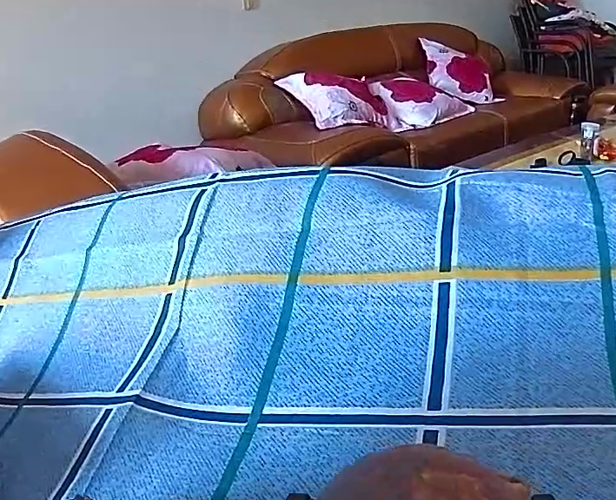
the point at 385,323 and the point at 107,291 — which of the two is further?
the point at 107,291

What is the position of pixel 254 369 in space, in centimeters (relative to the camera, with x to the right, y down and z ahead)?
(-2.6, 5.4, 24.3)

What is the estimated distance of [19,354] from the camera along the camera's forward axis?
0.309 metres

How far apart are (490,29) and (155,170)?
3.136 m

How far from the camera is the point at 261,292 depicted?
0.274m

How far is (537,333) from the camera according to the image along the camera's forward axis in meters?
0.219

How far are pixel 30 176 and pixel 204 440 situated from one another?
108.7 cm

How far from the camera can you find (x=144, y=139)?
238.5cm

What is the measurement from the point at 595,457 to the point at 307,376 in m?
0.128

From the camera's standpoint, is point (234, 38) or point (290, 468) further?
point (234, 38)

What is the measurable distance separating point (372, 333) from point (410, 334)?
0.018 metres

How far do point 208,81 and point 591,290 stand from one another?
252.7 centimetres

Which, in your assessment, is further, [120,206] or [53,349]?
[120,206]

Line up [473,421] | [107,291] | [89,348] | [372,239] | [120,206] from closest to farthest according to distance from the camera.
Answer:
1. [473,421]
2. [372,239]
3. [89,348]
4. [107,291]
5. [120,206]

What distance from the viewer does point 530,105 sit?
8.807 feet

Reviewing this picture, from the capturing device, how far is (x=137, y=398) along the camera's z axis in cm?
24.3

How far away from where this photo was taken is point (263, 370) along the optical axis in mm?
242

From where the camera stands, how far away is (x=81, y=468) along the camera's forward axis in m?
0.211

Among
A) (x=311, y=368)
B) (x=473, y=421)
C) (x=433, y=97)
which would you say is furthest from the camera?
(x=433, y=97)

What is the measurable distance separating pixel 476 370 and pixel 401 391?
3.4 centimetres

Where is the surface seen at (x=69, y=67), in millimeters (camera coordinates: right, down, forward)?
(-1060, -838, 2091)

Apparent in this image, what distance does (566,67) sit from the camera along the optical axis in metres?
3.212

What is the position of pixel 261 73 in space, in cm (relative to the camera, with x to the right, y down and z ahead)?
(-24.2, -84.3, 244.2)
